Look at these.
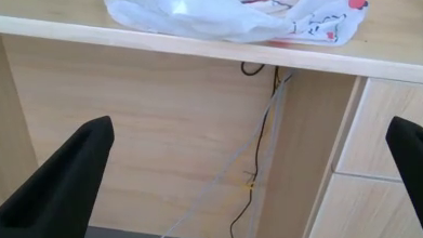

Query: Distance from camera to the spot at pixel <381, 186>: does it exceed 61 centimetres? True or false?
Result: false
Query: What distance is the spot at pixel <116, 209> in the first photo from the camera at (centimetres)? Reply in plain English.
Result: Its depth is about 123.6 centimetres.
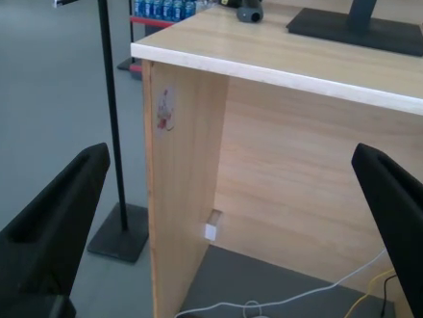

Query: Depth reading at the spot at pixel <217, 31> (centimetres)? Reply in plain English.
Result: Roughly 51.2 centimetres.
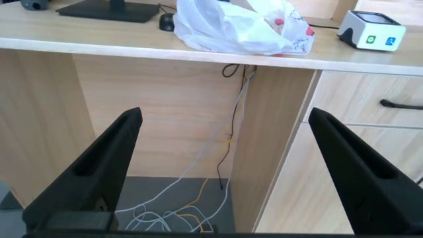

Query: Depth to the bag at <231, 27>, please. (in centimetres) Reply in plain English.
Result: 30.6 centimetres or so.
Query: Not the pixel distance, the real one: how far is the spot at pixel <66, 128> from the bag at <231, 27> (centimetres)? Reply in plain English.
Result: Roughly 84.4 centimetres.
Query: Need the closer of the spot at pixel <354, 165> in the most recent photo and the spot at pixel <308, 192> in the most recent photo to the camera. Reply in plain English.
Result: Pretty sure it's the spot at pixel <354, 165> in the most recent photo.
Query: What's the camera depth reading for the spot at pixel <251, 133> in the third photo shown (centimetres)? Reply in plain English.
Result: Maybe 89.4 centimetres.
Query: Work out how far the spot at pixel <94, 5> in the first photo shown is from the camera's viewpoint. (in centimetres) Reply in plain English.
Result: Around 42.7 centimetres.
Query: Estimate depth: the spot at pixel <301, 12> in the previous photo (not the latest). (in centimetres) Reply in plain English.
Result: The camera is 63.2 centimetres from the spot at pixel <301, 12> in the previous photo (not the latest).
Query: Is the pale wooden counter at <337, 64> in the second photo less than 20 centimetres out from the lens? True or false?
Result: false
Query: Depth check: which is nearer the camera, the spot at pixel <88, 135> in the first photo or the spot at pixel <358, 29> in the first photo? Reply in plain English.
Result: That would be the spot at pixel <88, 135> in the first photo.
